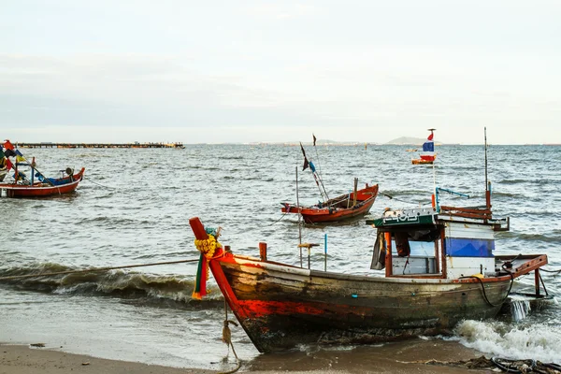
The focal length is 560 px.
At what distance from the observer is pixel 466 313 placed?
11.3 m

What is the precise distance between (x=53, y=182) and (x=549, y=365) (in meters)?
36.8

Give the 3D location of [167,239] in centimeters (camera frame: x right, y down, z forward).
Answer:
(-444, 208, 2198)

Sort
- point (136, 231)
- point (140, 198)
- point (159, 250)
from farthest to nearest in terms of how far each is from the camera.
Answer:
point (140, 198) → point (136, 231) → point (159, 250)

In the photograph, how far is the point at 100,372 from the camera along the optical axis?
831 centimetres

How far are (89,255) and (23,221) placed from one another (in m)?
10.1

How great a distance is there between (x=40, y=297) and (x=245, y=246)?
889 cm

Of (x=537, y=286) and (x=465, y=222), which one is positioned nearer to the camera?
(x=465, y=222)

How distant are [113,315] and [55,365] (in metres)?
3.54

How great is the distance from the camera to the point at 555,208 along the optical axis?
3241 cm

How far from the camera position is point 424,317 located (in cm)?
1059

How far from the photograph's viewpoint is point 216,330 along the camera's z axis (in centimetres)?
1132

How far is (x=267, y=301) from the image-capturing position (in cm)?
914

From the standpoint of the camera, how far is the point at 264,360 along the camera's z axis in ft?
30.4

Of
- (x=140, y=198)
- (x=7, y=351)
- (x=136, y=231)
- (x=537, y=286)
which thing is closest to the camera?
(x=7, y=351)

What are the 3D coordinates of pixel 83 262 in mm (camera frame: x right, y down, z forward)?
(-6149, 2352, 17422)

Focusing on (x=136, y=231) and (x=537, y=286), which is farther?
(x=136, y=231)

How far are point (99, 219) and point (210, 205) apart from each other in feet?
29.3

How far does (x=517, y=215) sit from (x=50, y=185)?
30.0 metres

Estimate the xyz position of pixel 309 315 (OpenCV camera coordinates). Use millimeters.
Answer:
(487, 2194, 9516)

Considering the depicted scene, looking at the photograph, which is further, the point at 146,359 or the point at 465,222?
the point at 465,222

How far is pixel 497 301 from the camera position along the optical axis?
1205 centimetres

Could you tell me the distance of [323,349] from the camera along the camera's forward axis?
31.9 feet
